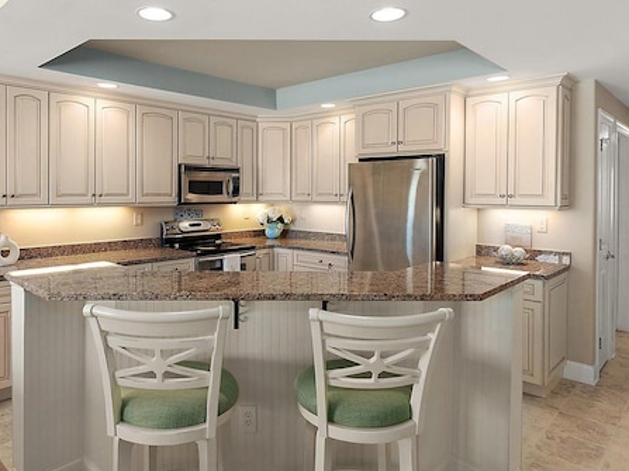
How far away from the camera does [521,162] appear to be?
386cm

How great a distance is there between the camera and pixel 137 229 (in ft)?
14.7

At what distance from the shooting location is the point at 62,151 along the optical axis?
3639mm

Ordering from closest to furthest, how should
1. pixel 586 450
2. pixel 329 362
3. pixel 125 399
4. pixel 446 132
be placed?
pixel 125 399, pixel 329 362, pixel 586 450, pixel 446 132

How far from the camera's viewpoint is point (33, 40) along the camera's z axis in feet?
8.34

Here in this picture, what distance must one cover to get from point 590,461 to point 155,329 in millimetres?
2564

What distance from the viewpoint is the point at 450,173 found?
397 cm

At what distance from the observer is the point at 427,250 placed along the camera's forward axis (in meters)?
3.92

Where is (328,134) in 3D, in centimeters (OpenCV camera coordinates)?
(13, -104, 494)

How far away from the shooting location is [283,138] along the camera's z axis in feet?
17.1

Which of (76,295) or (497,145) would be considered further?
(497,145)

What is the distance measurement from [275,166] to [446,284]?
134 inches

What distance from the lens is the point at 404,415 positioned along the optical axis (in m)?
1.71

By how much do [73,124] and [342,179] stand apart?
2508 millimetres

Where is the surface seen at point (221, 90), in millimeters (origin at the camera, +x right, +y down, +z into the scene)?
(-882, -1371, 4452)

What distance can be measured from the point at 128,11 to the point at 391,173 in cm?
251

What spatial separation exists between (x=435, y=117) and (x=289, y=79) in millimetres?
1478

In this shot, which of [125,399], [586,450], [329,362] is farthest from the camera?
[586,450]

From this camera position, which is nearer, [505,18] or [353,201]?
[505,18]

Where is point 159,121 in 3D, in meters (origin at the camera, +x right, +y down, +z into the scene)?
(-1.42, -1.05, 4.28)

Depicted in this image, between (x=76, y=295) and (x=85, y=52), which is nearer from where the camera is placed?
(x=76, y=295)

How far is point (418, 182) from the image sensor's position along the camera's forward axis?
3.96 metres

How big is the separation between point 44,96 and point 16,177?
670 mm
